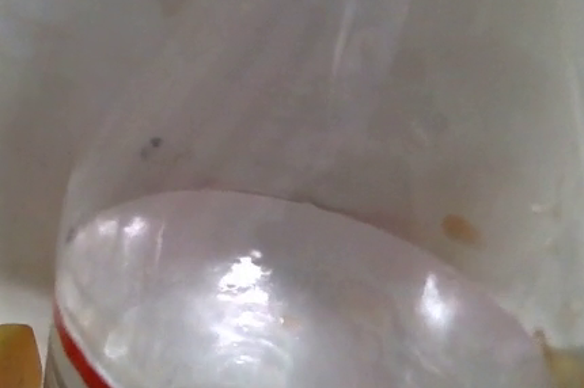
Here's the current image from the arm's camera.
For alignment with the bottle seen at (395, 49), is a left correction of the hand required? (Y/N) N
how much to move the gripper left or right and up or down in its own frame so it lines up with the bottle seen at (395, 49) right 2.6 centimetres / up 4.8 centimetres
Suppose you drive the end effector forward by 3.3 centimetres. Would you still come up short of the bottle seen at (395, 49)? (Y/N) N
